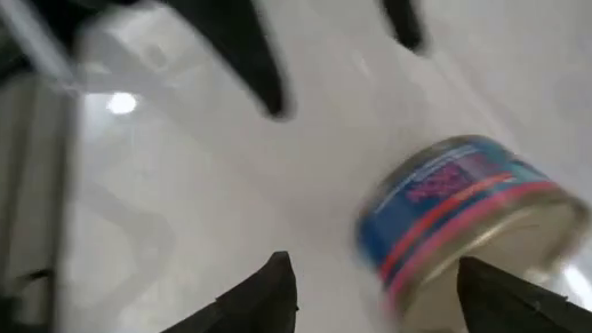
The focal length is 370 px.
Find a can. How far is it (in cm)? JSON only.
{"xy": [466, 203], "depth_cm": 11.8}
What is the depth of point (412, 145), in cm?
23.0
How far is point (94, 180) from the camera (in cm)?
33.8
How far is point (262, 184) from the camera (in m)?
0.26
